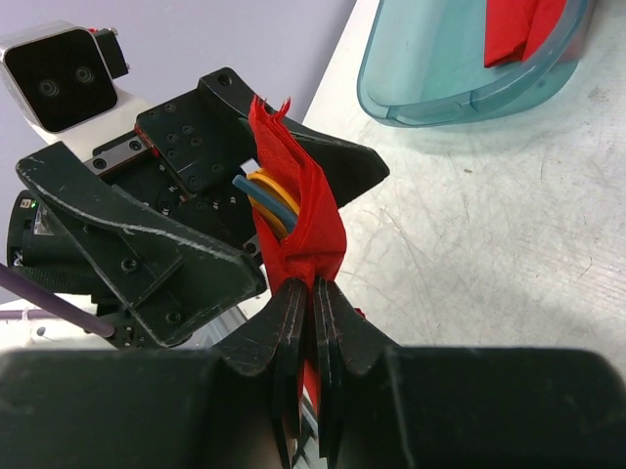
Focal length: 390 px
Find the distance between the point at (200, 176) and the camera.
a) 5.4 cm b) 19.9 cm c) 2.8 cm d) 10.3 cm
b) 19.9 cm
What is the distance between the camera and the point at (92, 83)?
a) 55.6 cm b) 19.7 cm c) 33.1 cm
b) 19.7 cm
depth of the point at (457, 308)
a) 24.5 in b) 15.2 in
b) 15.2 in
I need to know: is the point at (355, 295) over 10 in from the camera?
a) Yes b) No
a) Yes
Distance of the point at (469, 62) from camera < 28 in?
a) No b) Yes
b) Yes
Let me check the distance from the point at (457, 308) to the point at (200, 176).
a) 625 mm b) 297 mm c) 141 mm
b) 297 mm
